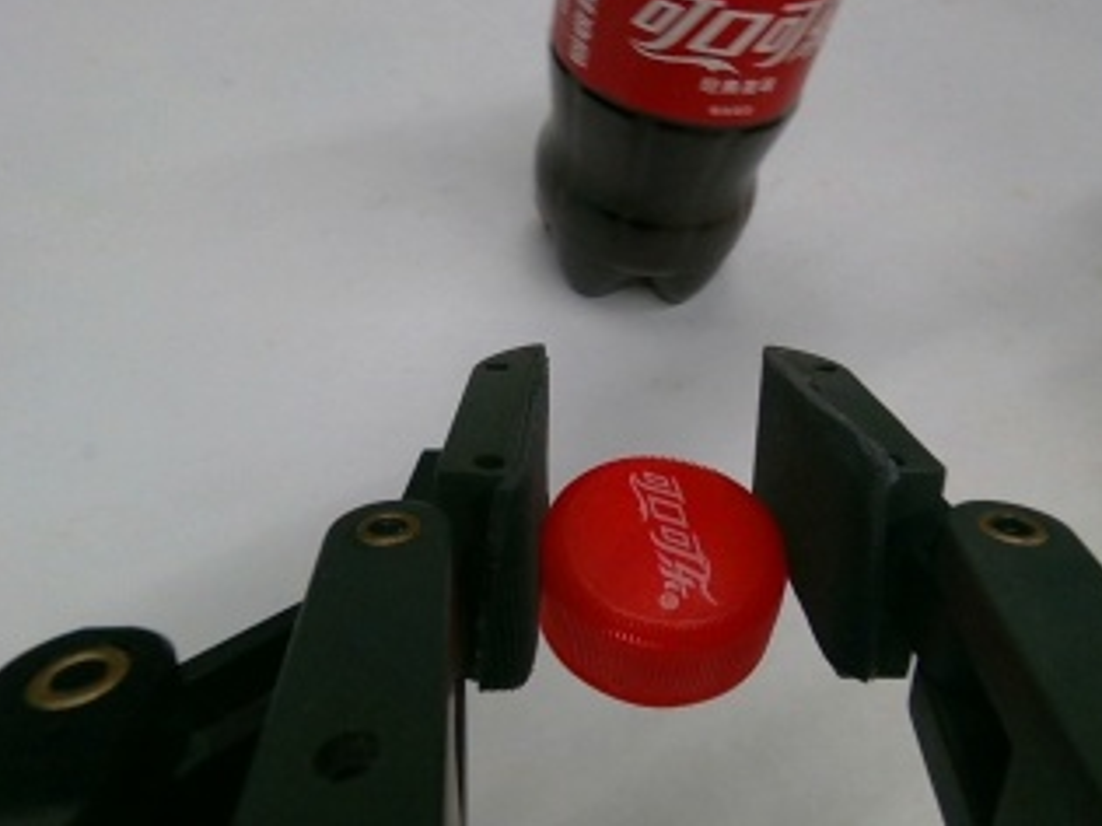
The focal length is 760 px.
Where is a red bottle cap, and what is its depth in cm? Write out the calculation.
Position in the image: (659, 558)
Endpoints: (544, 582), (781, 582)
Span in the image = 781 - 544 = 237 px
Actual span ≈ 2.6 cm
Distance = focal length * actual span / span in the image = 760 * 2.6 / 237 = 8.3 cm
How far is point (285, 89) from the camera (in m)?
0.250
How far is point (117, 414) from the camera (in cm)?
17.7
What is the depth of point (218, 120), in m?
0.237
